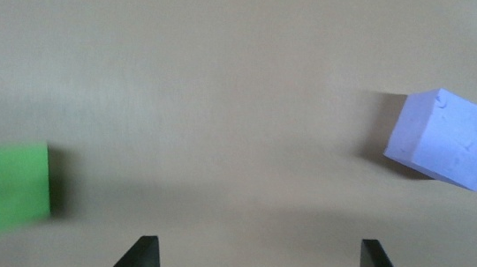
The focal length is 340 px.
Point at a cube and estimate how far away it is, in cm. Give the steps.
Location: (23, 171)
Edges: (23, 145), (23, 223)
Size in the image = 223 - 145 = 78 px
Physical size ≈ 6.0 cm
Distance = focal length · physical size / size in the image = 340 · 6.0 / 78 = 26.2 cm
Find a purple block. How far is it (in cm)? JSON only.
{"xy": [444, 137], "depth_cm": 26.1}
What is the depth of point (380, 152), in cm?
31.7
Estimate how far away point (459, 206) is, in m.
0.322
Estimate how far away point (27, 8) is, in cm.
29.6
